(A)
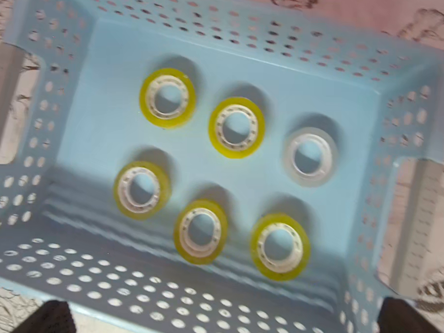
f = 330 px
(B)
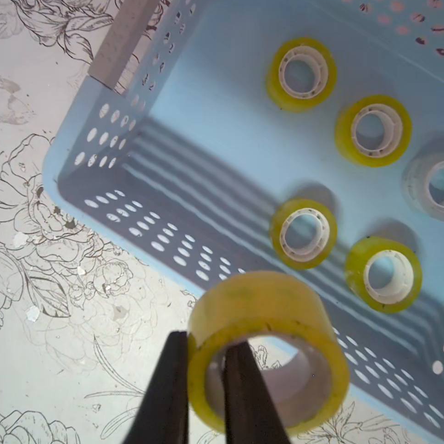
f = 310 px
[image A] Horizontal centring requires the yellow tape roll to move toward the right.
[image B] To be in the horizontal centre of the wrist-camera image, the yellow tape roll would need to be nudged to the left.
